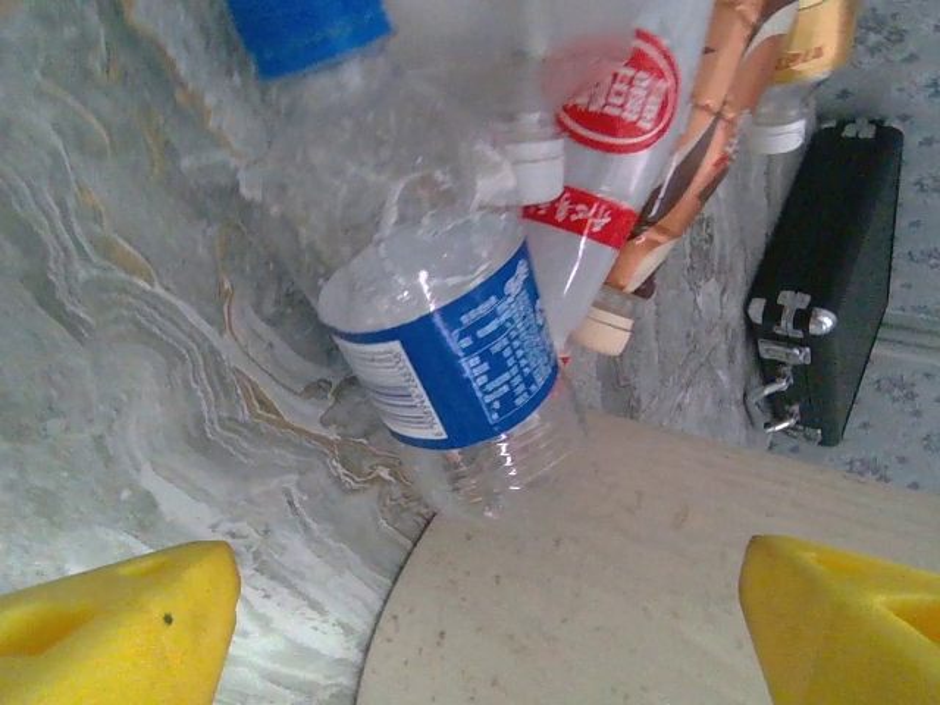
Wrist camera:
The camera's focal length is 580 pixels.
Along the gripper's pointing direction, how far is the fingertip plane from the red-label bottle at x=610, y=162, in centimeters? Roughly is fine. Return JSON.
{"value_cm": 12}
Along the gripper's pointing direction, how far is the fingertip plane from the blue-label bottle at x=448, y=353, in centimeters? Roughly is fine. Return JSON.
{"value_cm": 5}
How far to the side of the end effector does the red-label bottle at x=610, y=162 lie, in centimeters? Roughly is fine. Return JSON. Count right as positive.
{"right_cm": 4}
